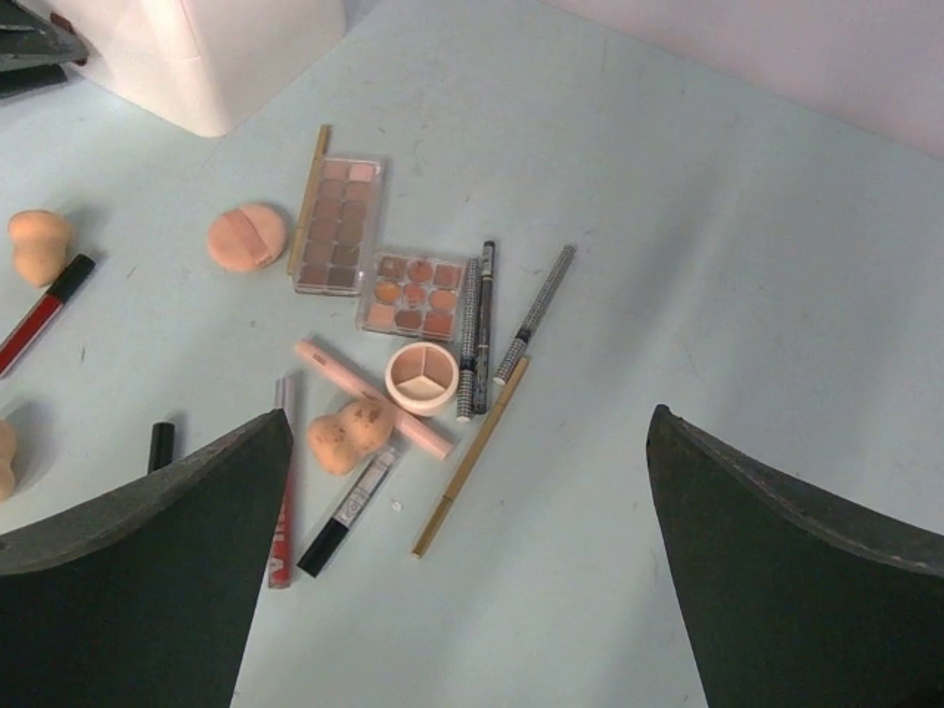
Would nudging the makeup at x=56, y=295 leftward in the camera's view give it more room from the round compact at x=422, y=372?
Answer: yes
If this photo were rotated 90 degrees clockwise, would the makeup be below or above the round compact?
Answer: above
